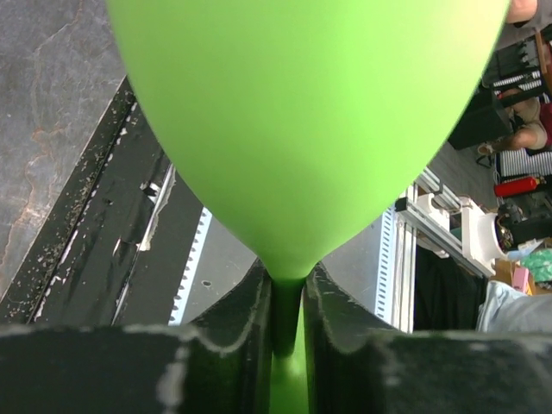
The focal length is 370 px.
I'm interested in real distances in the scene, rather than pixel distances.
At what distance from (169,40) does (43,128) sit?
34.4 cm

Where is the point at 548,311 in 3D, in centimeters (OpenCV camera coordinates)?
(65.7, 25.3, 86.1)

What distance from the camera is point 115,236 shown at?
36.9cm

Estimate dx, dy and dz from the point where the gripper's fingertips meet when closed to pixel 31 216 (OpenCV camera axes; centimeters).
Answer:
(-21.5, -1.0, 18.0)

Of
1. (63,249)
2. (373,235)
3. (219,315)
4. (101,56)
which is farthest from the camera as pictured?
(373,235)

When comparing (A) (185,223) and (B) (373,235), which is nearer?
(A) (185,223)

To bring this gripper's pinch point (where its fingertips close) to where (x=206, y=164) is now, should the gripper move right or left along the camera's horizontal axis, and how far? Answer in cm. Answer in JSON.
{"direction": "left", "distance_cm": 2.0}

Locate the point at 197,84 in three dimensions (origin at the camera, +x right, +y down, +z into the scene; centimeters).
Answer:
(-1.5, -2.3, 7.0)

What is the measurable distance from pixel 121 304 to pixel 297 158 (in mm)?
336

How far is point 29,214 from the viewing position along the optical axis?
1.078 feet

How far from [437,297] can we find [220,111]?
0.988m

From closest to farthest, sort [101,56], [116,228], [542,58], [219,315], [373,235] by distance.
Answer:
[219,315] < [116,228] < [101,56] < [373,235] < [542,58]

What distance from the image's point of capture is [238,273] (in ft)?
0.372

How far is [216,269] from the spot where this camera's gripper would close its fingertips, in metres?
0.300

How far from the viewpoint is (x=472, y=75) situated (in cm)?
7.3

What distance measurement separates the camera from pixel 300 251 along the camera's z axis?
0.315ft

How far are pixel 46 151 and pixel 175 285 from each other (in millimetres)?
176

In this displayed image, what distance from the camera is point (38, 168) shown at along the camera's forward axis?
1.115ft

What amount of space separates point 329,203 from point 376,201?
0.011 metres

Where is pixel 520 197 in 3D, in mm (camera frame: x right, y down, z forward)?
(2483, -92, 3648)

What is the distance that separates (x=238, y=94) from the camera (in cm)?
6.9

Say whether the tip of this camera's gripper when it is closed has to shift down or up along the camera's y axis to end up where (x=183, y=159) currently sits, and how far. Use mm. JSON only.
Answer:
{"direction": "up", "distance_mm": 29}

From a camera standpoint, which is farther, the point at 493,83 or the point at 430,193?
the point at 493,83

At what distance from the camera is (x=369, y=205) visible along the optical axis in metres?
0.085

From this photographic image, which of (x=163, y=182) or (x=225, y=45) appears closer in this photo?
(x=225, y=45)

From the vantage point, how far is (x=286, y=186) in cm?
8.0

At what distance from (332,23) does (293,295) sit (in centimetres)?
7.6
